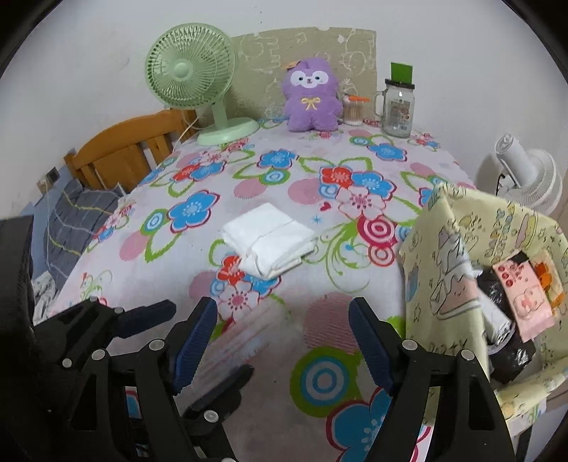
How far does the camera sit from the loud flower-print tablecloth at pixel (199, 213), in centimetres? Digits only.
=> 29.6
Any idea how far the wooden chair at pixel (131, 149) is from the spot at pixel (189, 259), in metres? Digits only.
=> 0.772
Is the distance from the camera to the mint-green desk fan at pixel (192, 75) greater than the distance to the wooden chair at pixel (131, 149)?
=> no
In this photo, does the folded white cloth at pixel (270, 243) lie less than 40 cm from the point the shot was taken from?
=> yes
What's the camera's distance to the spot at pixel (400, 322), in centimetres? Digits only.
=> 16.1
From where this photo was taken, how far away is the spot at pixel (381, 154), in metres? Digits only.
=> 0.362
